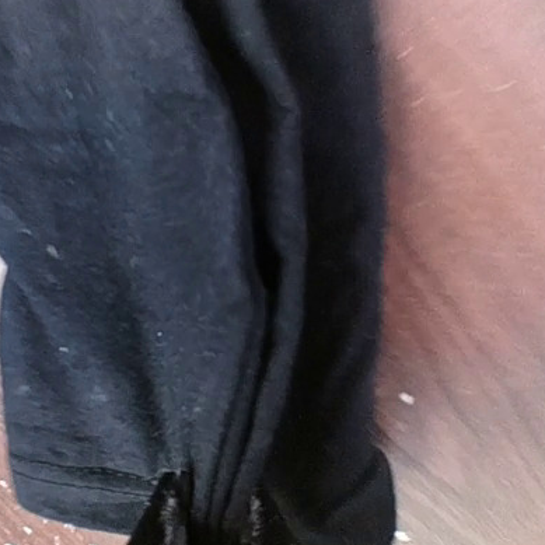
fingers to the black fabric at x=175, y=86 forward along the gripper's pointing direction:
41 millimeters
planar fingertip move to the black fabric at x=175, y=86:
8 millimeters left, then 77 millimeters up
